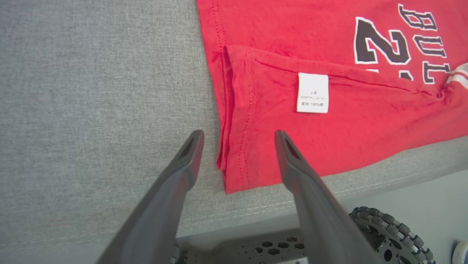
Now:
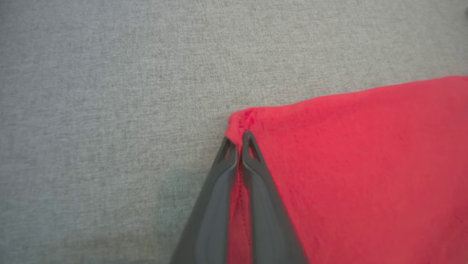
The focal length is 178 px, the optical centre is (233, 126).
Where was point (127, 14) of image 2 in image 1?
out of view
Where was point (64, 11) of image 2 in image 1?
out of view
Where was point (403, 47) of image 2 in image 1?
out of view
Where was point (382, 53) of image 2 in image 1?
out of view
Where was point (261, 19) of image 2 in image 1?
out of view
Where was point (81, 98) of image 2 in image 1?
out of view
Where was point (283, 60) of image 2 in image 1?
out of view
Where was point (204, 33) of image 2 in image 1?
out of view
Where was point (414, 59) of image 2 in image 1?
out of view
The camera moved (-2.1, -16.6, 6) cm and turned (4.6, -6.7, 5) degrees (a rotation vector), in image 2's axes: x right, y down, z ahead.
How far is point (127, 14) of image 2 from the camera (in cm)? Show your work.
In image 1: out of view, so can't triangulate
Depth by eye ≈ 12.5 cm
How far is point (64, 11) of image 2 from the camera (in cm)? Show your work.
In image 1: out of view, so can't triangulate
Depth by eye ≈ 12.2 cm
